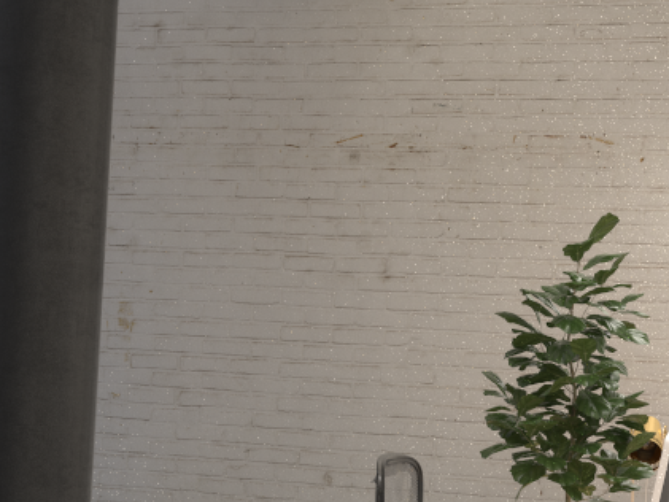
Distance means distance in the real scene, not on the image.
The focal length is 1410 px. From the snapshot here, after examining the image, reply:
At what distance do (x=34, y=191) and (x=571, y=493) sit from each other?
7.65ft

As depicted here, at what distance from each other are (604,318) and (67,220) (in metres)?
2.18

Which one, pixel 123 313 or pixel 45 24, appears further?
pixel 123 313

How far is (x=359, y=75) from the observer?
6073mm

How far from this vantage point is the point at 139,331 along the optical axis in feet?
20.6

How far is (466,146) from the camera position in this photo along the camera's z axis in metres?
5.93

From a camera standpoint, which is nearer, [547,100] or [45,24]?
[45,24]

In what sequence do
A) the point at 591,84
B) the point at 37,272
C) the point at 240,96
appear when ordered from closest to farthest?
1. the point at 37,272
2. the point at 591,84
3. the point at 240,96

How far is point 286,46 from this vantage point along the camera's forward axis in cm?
617

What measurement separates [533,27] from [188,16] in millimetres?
1540

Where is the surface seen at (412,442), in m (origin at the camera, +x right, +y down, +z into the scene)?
(0.33, 0.81, 5.90)

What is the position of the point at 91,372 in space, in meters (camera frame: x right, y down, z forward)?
(-0.87, 0.44, 5.05)

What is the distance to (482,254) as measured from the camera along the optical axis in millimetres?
5878

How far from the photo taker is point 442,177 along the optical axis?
5.95 m

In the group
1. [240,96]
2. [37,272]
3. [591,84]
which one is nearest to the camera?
[37,272]

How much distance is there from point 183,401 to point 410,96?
1658mm

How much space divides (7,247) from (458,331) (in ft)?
6.43

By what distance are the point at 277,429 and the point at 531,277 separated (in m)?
1.28

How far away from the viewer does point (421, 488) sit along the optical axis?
4.80 m

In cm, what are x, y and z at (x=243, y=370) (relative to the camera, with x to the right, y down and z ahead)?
(-39, 52, 612)

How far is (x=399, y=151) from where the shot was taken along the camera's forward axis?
6002 mm

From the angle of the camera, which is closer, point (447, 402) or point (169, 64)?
point (447, 402)

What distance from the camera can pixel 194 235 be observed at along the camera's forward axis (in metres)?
6.23
